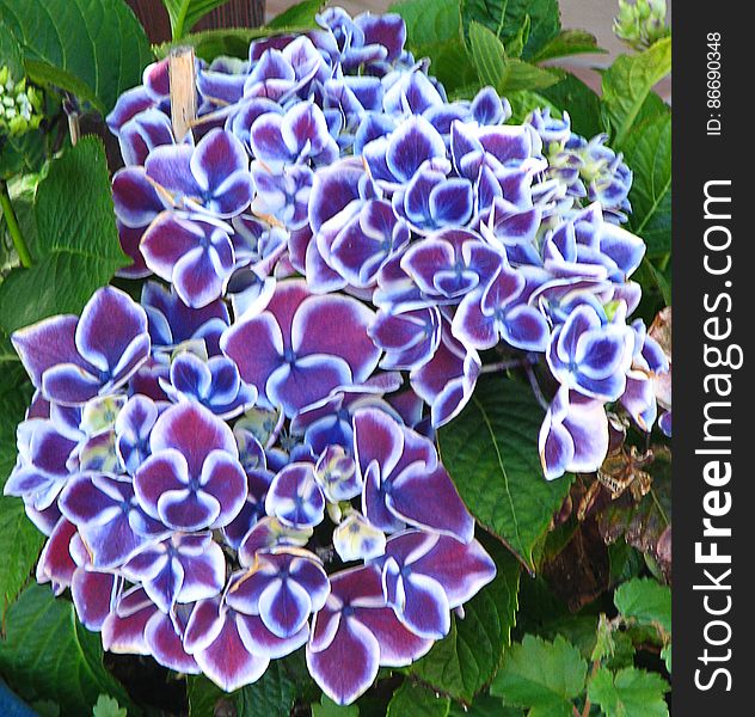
Compared to 8.7cm, is the purple flower near (302,347) wider?
no

Would the magenta petal near (345,662) go between two walls 5.5cm apart?
yes

is the wooden stake thinner than 2cm across
yes

From the camera, how far is the magenta petal near (345,662)?
48.3cm

